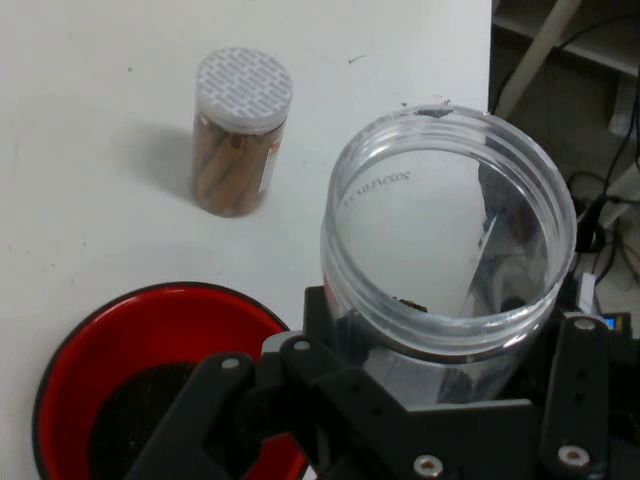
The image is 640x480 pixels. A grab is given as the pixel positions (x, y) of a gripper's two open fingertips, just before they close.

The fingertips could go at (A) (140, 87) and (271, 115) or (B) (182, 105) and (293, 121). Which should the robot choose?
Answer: B

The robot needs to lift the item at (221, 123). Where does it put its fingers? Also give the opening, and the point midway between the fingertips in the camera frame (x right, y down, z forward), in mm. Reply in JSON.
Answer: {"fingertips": [[178, 99], [298, 124]], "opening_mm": 83, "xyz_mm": [-56, -88, 422]}

